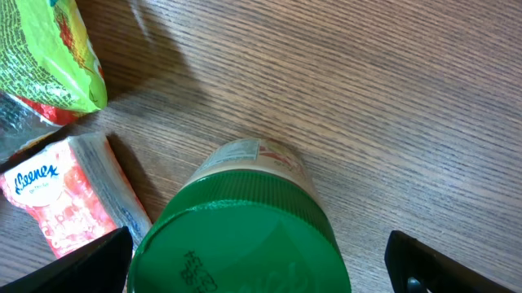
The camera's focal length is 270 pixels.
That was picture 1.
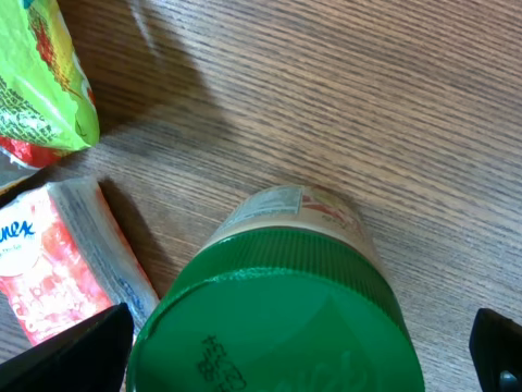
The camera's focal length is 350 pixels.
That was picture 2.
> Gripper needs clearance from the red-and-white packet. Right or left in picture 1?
Right.
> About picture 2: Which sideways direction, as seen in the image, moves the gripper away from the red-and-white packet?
Right.
